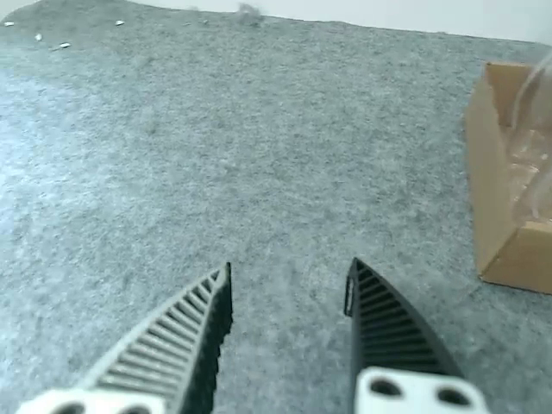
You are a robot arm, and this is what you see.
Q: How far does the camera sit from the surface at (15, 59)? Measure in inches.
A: 14.6 inches
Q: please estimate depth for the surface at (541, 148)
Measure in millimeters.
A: 246 millimeters
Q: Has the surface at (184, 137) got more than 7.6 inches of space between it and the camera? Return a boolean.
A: True
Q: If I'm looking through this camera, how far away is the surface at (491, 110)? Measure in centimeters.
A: 23.9 centimeters
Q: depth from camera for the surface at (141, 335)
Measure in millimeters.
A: 93 millimeters
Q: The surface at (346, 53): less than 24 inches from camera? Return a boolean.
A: True
